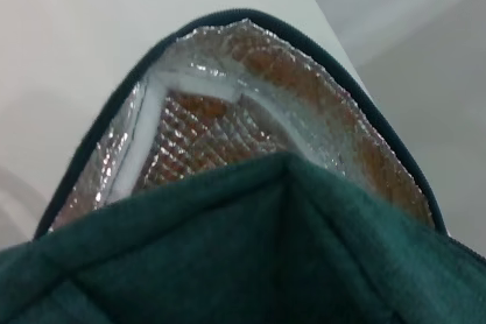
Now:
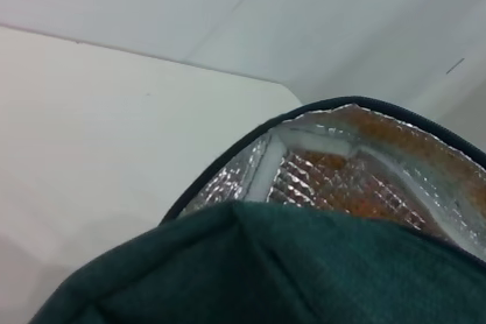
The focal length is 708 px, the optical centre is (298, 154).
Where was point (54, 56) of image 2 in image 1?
out of view
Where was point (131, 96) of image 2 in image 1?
out of view
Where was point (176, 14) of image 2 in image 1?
out of view
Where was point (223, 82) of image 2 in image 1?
out of view
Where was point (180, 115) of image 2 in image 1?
out of view
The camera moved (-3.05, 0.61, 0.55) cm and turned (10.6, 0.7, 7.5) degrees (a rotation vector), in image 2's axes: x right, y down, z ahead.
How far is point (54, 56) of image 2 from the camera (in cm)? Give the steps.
Same point in image 1: out of view, so can't triangulate
Depth: about 48.3 cm
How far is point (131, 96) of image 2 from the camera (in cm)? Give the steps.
Same point in image 1: out of view, so can't triangulate
Depth: about 53.1 cm
